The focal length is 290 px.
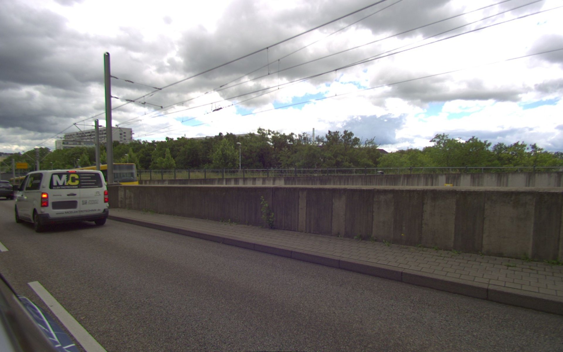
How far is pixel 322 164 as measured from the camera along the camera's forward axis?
5332 cm

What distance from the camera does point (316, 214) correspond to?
653 cm

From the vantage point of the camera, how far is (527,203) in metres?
4.26

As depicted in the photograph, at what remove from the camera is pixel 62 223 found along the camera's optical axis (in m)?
7.73

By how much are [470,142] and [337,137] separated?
31.2 m

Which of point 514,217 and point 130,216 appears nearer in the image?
point 514,217

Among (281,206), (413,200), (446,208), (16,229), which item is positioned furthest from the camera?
(16,229)

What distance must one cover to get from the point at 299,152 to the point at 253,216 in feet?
176

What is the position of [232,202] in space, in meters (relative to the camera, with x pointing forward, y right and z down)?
(8.34, -1.28, 0.75)

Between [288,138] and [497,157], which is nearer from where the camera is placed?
[497,157]

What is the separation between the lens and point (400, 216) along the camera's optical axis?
5392 millimetres

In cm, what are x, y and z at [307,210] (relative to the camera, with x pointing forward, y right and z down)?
(671, 70, 79)

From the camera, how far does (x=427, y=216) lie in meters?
5.11

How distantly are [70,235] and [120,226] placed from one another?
1.80m

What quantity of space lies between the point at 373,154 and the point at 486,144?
32027 mm

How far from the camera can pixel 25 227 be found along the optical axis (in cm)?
991

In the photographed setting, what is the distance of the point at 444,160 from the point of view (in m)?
38.8

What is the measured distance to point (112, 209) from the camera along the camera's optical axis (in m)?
8.74

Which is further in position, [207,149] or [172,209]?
[207,149]

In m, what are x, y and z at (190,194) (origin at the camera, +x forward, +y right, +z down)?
(9.74, -2.89, 0.63)

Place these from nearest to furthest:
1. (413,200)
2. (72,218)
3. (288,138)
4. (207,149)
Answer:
(413,200), (72,218), (288,138), (207,149)

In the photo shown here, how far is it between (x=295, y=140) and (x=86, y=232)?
62.7 metres

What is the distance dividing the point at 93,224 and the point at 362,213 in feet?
24.1
